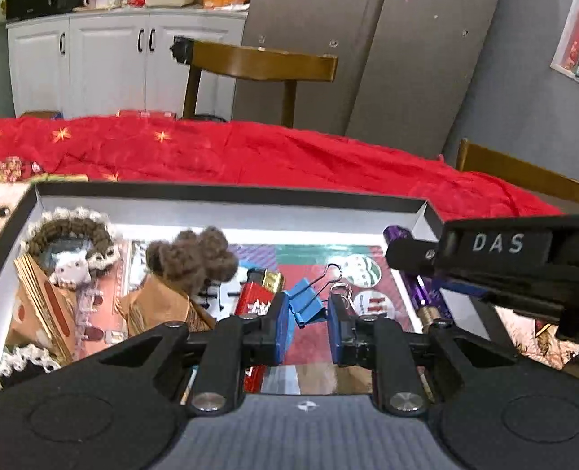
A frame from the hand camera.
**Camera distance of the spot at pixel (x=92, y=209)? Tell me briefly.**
Around 221 millimeters.

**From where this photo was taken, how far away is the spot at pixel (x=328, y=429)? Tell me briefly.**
About 53 millimeters.

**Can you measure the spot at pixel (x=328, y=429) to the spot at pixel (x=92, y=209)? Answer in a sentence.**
I get 234 millimeters.

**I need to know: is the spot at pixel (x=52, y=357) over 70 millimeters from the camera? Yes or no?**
Yes.

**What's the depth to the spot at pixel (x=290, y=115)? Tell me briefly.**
Estimated at 979 millimeters.

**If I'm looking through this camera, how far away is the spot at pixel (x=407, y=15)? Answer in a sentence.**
I'd estimate 976 millimeters.

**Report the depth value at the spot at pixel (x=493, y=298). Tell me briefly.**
Somewhere near 118 millimeters.

